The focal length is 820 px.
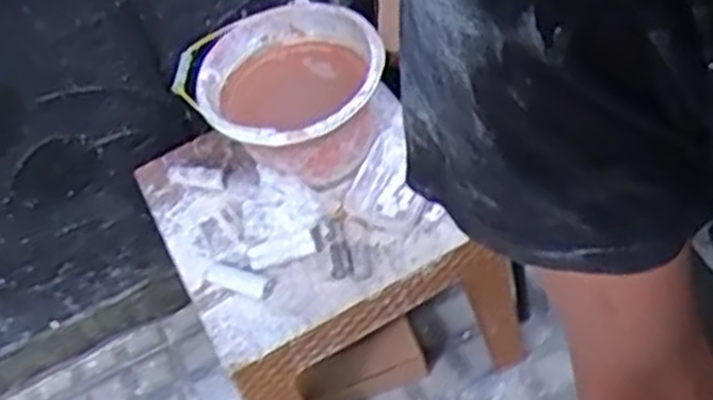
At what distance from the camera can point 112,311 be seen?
1643 mm

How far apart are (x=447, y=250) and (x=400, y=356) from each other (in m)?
0.415

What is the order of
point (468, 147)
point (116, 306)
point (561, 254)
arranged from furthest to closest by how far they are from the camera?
point (116, 306) → point (561, 254) → point (468, 147)

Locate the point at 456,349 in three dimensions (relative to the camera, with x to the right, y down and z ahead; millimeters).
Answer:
(194, 290, 1584)

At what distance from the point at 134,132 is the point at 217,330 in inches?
15.14

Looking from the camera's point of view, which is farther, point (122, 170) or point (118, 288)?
point (118, 288)

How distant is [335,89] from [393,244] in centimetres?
25.7

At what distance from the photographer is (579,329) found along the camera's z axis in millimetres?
396

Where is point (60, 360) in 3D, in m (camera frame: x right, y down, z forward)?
(-0.592, 0.321, 1.633)

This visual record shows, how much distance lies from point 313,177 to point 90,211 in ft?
1.531

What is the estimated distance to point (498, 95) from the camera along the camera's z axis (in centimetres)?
28.5

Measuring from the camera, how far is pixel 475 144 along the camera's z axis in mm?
313

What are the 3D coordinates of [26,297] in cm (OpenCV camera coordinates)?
(-60.4, 17.8, 149.1)

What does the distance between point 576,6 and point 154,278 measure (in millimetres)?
1487

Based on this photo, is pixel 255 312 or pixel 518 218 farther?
pixel 255 312

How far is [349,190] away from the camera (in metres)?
1.260

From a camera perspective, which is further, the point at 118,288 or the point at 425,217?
the point at 118,288

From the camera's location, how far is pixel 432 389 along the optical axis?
1.546m

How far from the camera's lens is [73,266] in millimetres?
1510

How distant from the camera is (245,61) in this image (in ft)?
4.126

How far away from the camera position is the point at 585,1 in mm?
247

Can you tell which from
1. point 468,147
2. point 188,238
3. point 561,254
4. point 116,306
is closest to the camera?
point 468,147

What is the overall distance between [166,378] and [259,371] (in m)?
0.540
